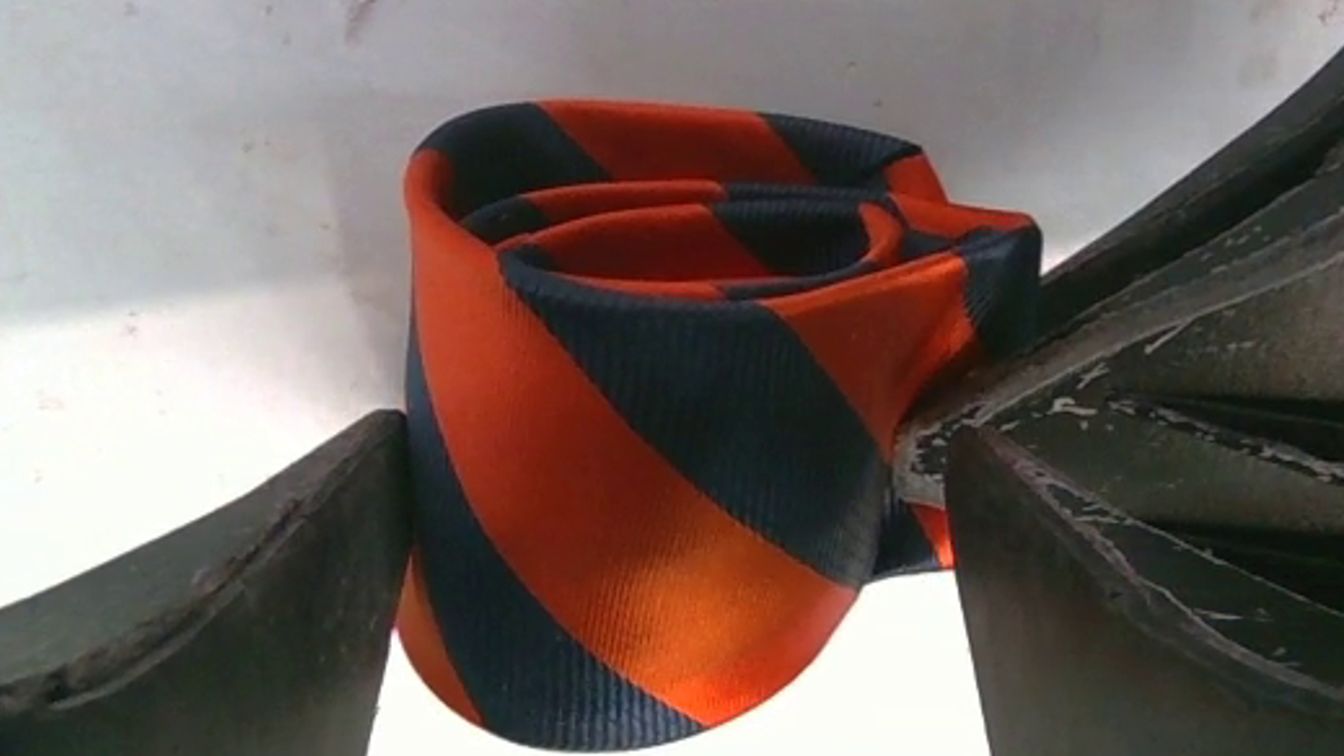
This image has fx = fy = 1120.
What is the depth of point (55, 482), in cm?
17.5
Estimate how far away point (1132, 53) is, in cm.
19.3
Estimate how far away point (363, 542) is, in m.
0.123
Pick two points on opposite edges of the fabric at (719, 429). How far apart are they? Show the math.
Actual span ≈ 8.3 cm
Endpoints: (716, 722), (723, 109)
Span in pixels = √((723 - 716)² + (722 - 109)²) = 613 px
